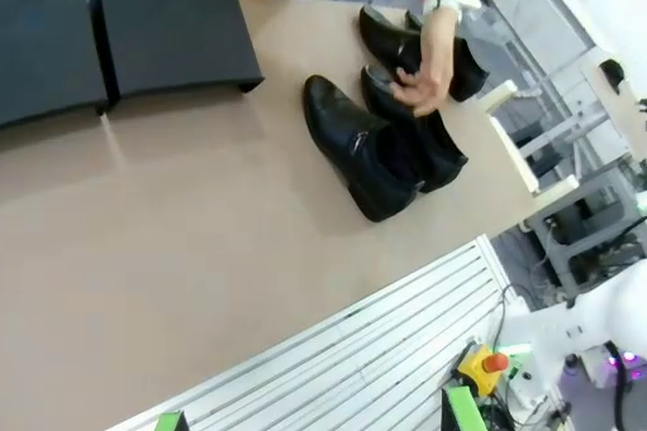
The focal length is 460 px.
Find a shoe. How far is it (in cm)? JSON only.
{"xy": [360, 143], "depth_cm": 65.8}
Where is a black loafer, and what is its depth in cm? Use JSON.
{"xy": [393, 44], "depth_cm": 84.1}
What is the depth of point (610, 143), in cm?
325.7
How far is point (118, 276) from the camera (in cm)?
48.9
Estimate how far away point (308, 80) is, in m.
0.723
